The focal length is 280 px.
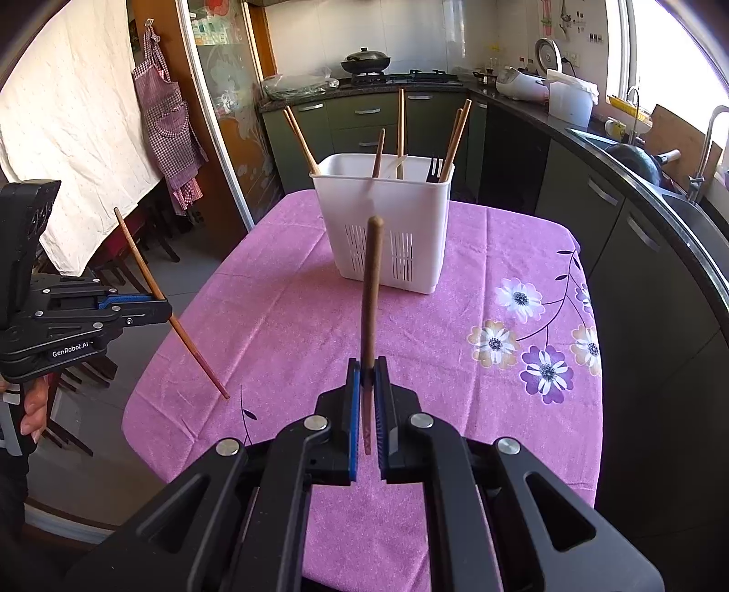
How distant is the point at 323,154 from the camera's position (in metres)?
1.63

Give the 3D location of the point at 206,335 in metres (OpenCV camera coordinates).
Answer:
(-0.219, 0.050, 0.350)

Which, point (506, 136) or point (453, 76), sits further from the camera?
point (453, 76)

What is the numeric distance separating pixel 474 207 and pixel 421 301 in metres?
0.25

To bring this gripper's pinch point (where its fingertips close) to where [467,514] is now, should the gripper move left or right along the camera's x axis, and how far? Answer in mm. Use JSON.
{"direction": "right", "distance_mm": 22}

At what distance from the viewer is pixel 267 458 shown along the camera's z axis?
64 millimetres

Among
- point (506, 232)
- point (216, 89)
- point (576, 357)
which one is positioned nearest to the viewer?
point (576, 357)

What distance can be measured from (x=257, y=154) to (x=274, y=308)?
57.77 inches

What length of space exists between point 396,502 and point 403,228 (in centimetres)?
26.6

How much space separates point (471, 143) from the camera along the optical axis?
147.2 centimetres

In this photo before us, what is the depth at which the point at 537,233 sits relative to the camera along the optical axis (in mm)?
409

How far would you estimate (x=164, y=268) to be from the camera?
1715 mm

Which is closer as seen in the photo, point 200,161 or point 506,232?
point 506,232

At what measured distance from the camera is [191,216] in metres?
1.93

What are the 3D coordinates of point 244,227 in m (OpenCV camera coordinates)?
(-0.629, -0.388, 1.375)

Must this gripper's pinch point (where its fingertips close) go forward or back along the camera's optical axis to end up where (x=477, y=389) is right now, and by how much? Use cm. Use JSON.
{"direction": "forward", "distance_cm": 13.3}

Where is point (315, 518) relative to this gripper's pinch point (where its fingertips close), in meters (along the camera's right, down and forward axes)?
(-0.043, 0.163, 0.068)

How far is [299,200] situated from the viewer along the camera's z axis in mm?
555

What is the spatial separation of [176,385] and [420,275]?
1.137ft

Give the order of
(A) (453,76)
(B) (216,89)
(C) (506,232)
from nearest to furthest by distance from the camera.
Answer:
(C) (506,232), (B) (216,89), (A) (453,76)

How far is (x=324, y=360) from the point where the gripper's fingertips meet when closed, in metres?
0.19

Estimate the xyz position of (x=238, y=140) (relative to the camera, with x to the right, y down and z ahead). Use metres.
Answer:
(-0.650, -0.844, 1.197)

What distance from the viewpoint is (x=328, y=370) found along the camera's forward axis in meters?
0.30

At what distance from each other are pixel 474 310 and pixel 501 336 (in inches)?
1.91

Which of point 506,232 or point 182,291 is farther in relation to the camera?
point 182,291

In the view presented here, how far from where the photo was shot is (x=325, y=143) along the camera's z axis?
1.57 meters

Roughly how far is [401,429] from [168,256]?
2.36m
